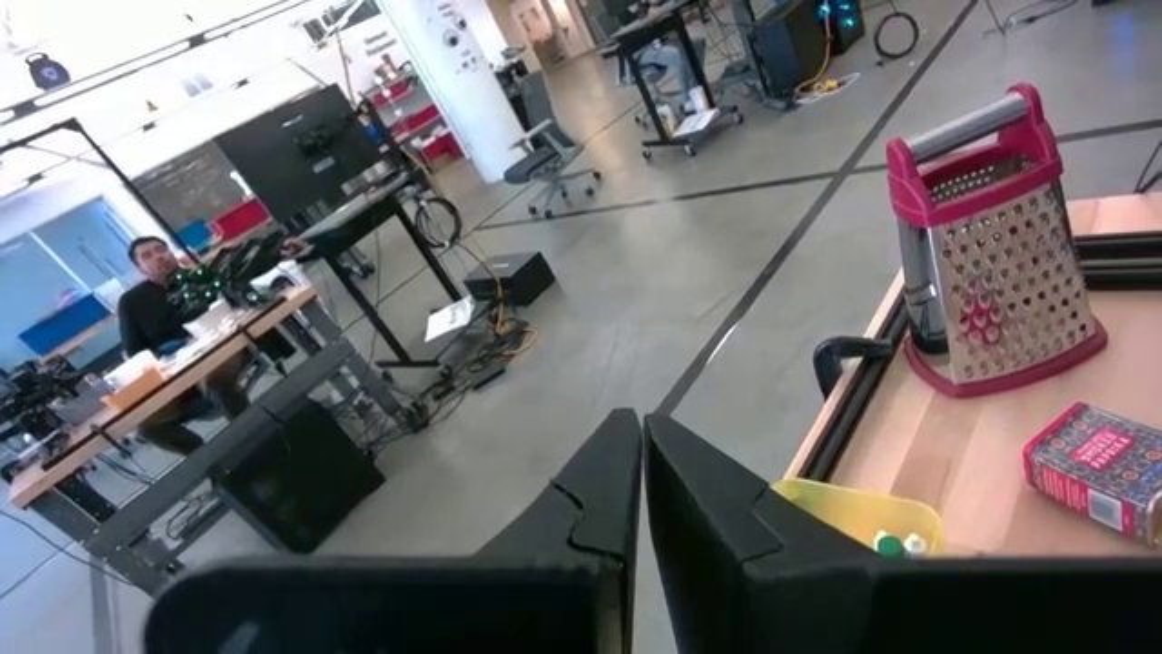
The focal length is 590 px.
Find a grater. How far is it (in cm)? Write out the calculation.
Position in the image: (1003, 324)
Opposite edges: (949, 124), (1016, 385)
Span in the image = sqrt((1016 - 949)**2 + (385 - 124)**2) = 269 px
Actual span ~ 24.1 cm
Distance = focal length * actual span / span in the image = 590 * 24.1 / 269 = 52.9 cm
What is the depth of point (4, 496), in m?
2.223
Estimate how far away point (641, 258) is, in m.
3.264
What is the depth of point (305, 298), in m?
2.663
